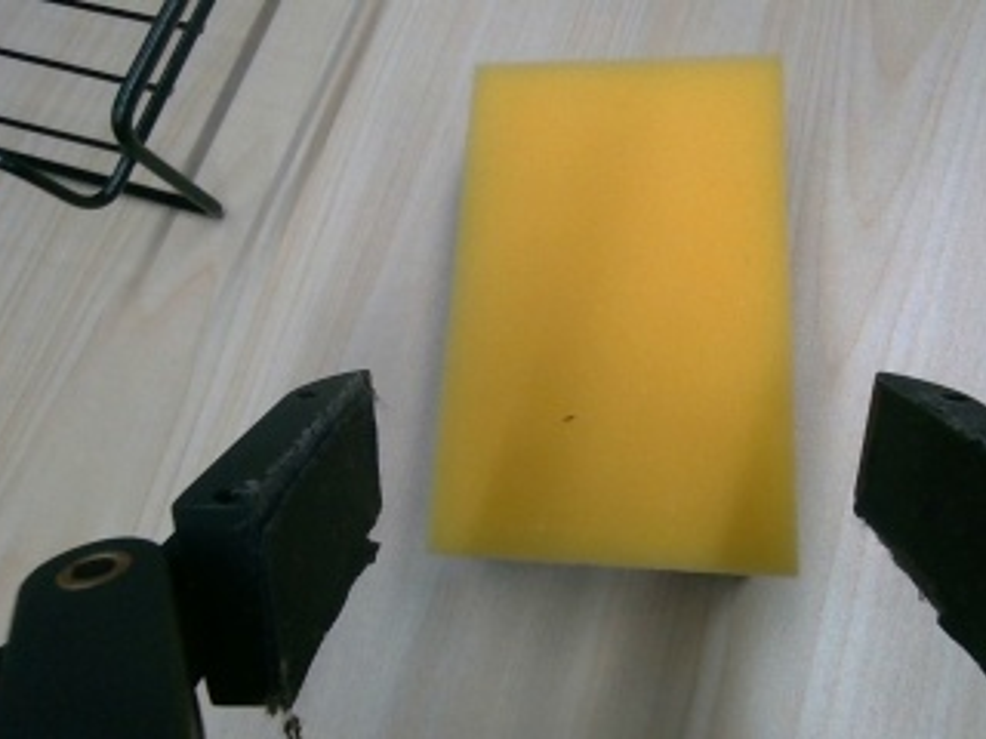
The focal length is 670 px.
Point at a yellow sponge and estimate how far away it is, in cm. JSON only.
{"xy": [611, 463], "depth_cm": 12.7}
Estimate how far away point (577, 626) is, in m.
0.15
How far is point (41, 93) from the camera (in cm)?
21.1
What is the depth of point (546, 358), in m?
0.13
